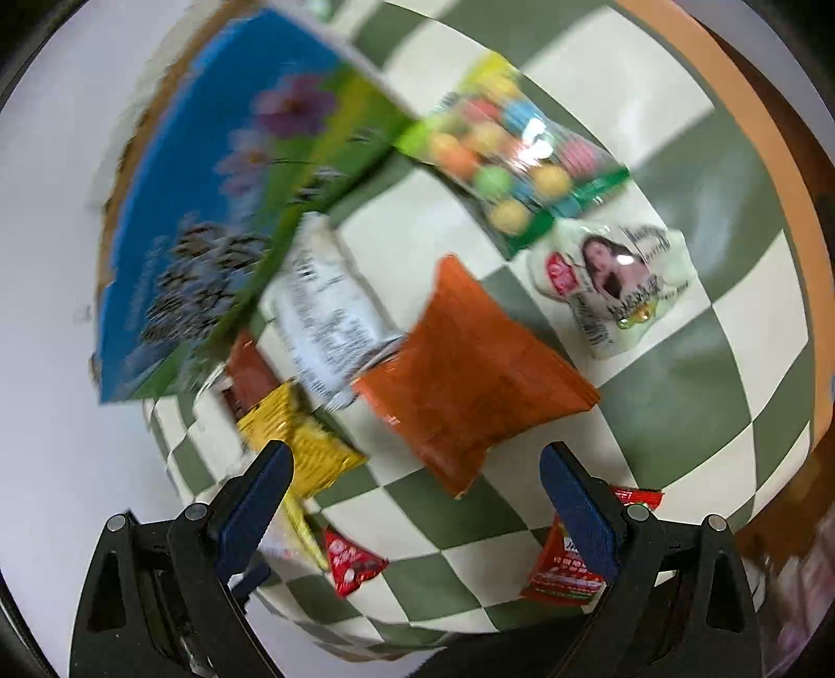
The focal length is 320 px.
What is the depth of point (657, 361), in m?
0.128
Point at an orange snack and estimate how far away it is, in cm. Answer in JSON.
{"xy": [470, 379], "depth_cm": 16.1}
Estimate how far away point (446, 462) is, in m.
0.167
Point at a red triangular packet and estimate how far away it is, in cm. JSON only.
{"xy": [355, 566], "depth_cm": 24.2}
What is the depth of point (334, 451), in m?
0.216
